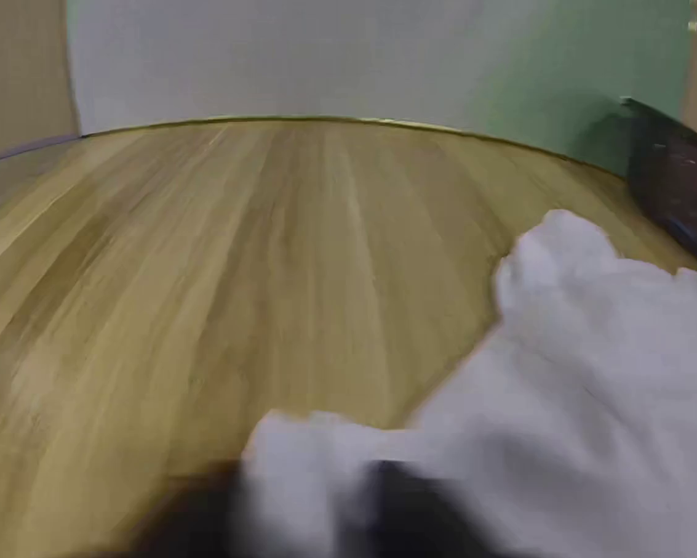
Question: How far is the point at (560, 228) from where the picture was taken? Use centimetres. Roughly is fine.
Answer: 20

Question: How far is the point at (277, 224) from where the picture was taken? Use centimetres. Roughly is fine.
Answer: 24

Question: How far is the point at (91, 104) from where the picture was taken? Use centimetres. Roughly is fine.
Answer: 44

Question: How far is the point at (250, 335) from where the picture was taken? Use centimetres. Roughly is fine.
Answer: 16

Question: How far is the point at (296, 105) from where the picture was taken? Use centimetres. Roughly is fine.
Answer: 50

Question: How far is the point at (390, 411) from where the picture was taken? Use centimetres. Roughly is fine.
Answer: 14

